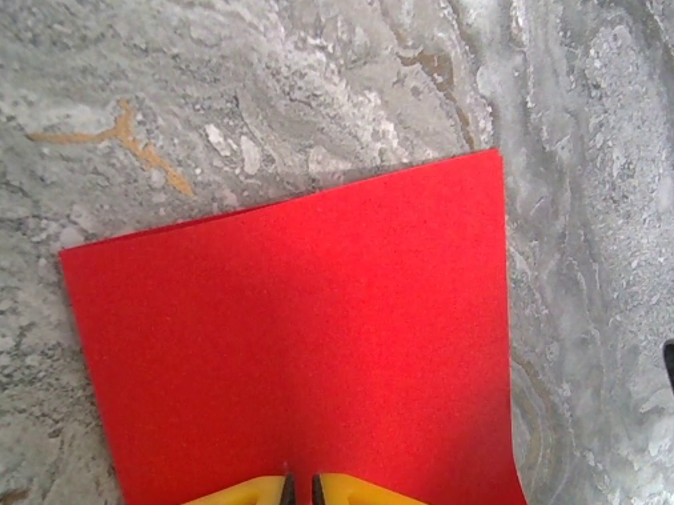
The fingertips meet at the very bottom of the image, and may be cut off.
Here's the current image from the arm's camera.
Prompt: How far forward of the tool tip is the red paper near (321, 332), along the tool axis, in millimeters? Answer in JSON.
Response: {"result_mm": 12}

